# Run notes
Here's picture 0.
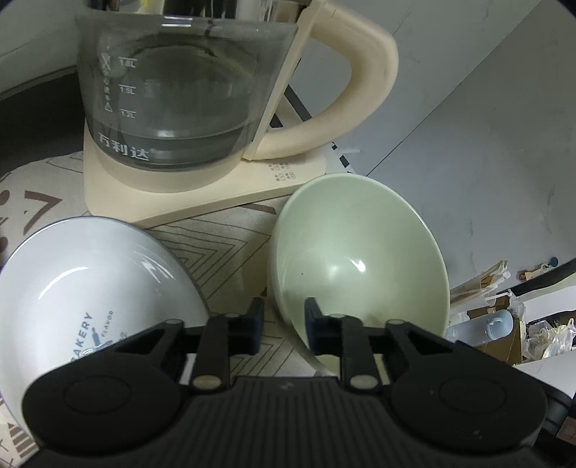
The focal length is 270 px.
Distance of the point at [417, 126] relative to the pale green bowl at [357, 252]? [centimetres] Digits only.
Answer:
69.6
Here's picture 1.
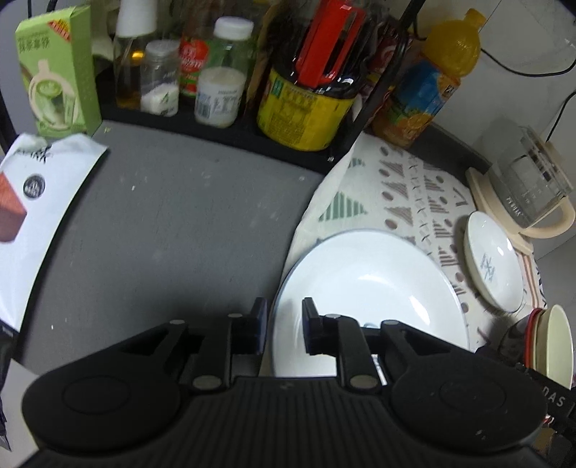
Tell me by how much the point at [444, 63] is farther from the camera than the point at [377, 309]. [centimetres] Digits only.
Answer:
4.3
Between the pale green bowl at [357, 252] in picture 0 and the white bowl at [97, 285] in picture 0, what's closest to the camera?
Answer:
white bowl
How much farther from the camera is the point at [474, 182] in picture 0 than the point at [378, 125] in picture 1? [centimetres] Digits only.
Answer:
22.0
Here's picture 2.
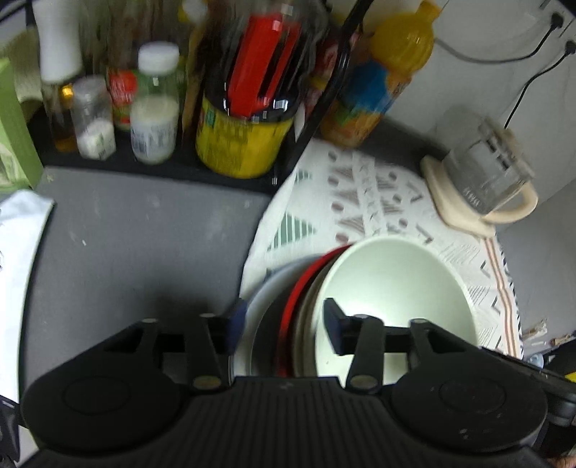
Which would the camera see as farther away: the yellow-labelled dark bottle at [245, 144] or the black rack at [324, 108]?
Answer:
yellow-labelled dark bottle
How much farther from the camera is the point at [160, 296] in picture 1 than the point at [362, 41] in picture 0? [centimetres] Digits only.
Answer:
8.8
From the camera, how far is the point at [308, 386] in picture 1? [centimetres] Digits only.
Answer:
5.8
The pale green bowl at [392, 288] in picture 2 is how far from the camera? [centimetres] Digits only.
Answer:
19.7
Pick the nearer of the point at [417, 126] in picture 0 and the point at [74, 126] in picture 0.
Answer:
point at [74, 126] in picture 0
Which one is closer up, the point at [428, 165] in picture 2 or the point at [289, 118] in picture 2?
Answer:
point at [289, 118] in picture 2
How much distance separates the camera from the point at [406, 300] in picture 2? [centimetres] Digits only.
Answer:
19.6
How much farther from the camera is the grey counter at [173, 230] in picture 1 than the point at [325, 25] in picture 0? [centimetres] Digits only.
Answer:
12.3
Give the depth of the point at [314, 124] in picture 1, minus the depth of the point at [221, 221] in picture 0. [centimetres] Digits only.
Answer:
4.4
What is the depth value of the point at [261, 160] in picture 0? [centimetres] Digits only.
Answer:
22.4
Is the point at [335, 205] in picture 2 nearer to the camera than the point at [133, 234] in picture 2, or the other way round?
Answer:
point at [133, 234] in picture 2
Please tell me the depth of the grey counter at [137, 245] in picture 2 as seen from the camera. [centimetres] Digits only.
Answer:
23.4
